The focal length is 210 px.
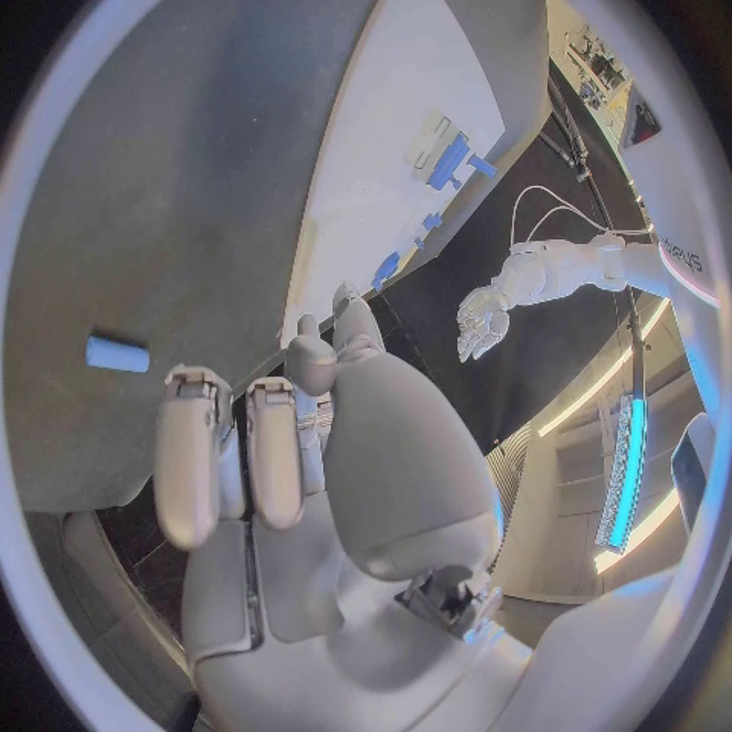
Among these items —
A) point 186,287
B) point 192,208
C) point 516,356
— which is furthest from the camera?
point 516,356

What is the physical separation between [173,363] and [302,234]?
159mm

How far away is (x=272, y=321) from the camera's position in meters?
0.25

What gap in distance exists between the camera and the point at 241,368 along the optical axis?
278 mm

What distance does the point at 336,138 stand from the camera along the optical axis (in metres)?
0.11

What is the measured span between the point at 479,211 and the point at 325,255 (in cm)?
71.0

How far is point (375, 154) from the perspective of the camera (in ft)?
0.47

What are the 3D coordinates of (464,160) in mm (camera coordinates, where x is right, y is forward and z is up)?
(163, 231, 253)

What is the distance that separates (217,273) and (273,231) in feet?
0.17

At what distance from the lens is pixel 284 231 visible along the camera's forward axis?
0.15 m

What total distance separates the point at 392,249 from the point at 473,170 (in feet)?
0.70

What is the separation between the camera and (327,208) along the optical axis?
0.540 feet

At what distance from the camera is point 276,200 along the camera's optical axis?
0.410ft

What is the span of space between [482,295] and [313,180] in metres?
0.40

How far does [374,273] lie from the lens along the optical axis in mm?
398

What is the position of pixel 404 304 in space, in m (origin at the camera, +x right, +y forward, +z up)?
(0.255, 1.095, 0.270)

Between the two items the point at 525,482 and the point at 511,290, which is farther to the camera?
the point at 525,482

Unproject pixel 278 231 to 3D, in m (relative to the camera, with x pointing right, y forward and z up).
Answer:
(-0.067, 0.151, 0.090)

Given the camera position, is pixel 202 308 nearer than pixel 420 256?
Yes

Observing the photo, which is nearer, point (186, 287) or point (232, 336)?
point (186, 287)

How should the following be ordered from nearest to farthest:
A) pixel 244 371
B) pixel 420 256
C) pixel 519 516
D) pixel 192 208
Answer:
pixel 192 208 < pixel 244 371 < pixel 420 256 < pixel 519 516

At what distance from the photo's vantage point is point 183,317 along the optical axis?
12.9 centimetres

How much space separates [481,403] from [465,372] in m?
0.19
